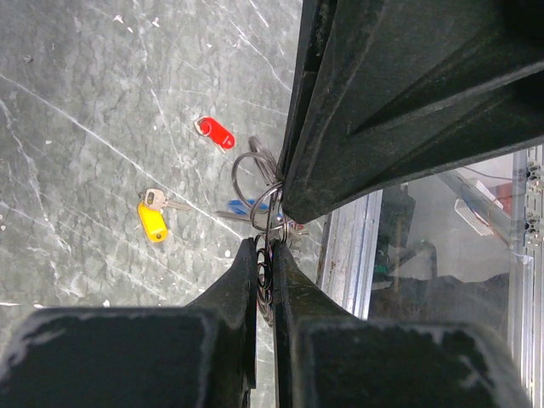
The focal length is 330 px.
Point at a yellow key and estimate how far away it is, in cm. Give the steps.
Pixel: (151, 218)
Edge pixels: (146, 206), (160, 241)
Apparent size = √((160 − 146)² + (241 − 206)²) = 38 px
Actual size ≈ 4.2 cm
Distance from the camera = focal length × actual size ÷ apparent size = 330 × 4.2 ÷ 38 = 36.5 cm
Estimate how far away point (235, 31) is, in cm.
44.7
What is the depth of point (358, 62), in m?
0.07
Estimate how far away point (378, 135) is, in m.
0.09
